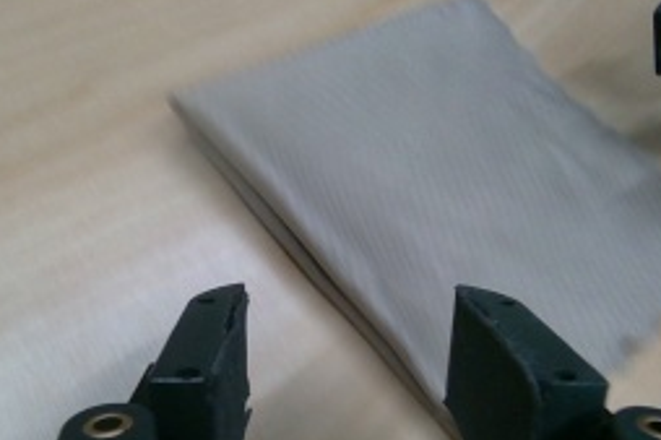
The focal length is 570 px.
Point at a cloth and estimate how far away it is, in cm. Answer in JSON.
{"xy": [422, 167], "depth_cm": 16.6}
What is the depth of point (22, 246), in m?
0.131
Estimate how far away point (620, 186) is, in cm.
17.9
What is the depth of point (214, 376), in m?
0.074
